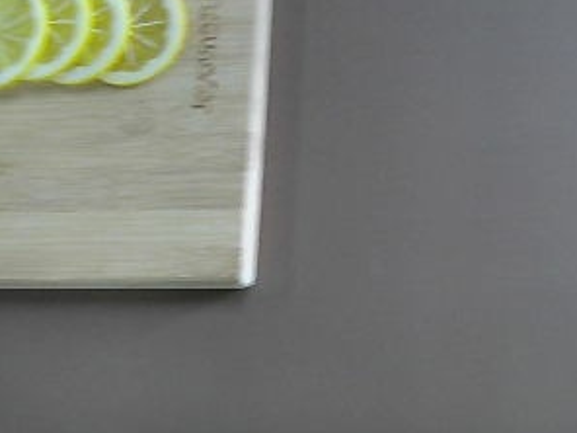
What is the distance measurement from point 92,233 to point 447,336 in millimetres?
170

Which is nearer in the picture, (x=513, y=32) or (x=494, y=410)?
(x=494, y=410)

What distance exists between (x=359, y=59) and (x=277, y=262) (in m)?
0.107

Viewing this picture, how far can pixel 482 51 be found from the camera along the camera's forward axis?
1.427 ft

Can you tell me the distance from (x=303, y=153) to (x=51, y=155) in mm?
117

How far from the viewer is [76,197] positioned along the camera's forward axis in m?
0.429

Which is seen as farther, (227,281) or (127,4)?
(127,4)

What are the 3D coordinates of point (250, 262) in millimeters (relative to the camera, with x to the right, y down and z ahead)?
(-17, 21, 420)

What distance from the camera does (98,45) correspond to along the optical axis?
17.25 inches

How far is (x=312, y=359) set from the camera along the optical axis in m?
0.414

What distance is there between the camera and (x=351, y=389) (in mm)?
408

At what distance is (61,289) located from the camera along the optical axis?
17.18 inches

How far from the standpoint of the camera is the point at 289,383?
16.26 inches

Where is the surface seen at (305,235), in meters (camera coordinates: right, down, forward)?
(0.008, 0.009, 0.429)

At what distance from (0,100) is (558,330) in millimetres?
281

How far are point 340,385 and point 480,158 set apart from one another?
0.125m

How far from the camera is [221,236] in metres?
0.415

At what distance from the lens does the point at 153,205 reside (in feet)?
1.390

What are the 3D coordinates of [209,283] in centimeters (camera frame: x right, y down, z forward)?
(-3.6, 3.1, 41.6)

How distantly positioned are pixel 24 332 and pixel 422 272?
7.40 inches

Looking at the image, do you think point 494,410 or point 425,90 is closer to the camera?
point 494,410
